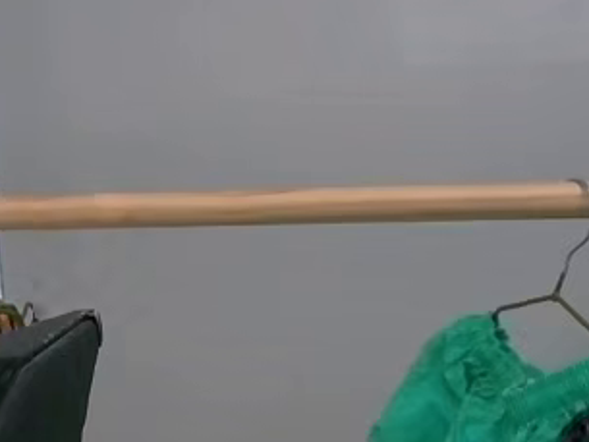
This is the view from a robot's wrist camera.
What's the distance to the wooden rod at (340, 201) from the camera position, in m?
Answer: 0.569 m.
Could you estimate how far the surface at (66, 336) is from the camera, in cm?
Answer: 8.9 cm.
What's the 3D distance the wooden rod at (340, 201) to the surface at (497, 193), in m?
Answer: 0.112 m.
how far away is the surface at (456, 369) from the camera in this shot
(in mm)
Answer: 600 mm.
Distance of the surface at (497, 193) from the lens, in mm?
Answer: 550 mm.
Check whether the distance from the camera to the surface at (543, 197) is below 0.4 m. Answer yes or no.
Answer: No.
